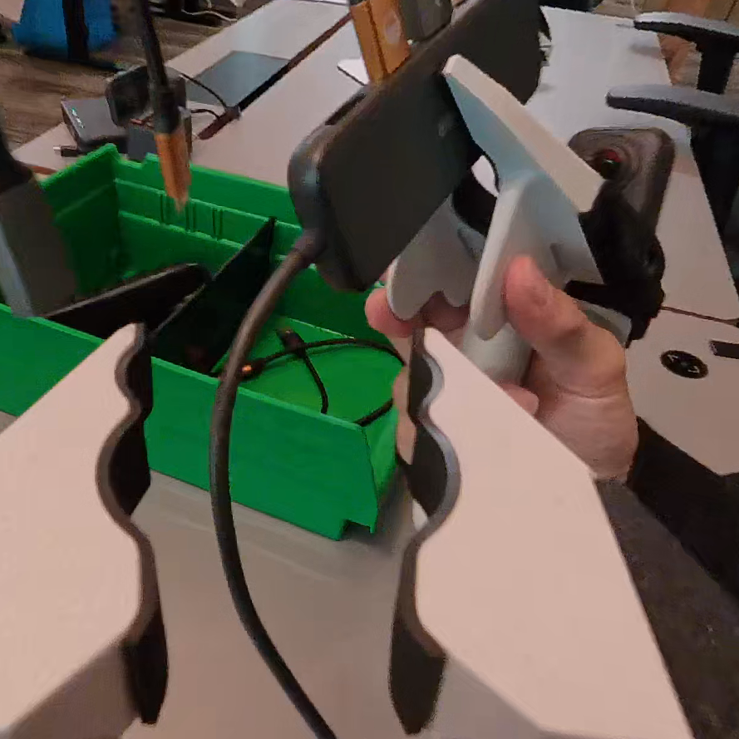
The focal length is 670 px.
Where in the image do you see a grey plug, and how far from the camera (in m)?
(17,235), 0.136 m

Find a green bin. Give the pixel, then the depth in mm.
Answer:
(263,434), 327 mm

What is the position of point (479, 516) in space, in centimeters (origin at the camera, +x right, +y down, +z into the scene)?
(1.3, 2.0, 8.9)

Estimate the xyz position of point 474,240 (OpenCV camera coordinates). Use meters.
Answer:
(0.036, -0.045, 0.256)

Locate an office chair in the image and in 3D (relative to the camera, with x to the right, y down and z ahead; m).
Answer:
(711,115), at (0.420, -0.314, 0.933)

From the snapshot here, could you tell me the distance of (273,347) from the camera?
49.9 cm

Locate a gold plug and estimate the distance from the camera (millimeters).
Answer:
(384, 28), 178 millimeters

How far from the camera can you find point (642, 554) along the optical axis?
0.280 ft

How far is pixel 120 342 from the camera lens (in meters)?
0.12

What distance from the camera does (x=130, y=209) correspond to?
52.6 centimetres

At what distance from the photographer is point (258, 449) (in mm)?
339

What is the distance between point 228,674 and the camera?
305mm

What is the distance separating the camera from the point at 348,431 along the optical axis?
12.05 inches

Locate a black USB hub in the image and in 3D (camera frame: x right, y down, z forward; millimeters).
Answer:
(401,140), at (6, -58, 180)

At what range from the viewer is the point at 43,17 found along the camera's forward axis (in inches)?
119.49
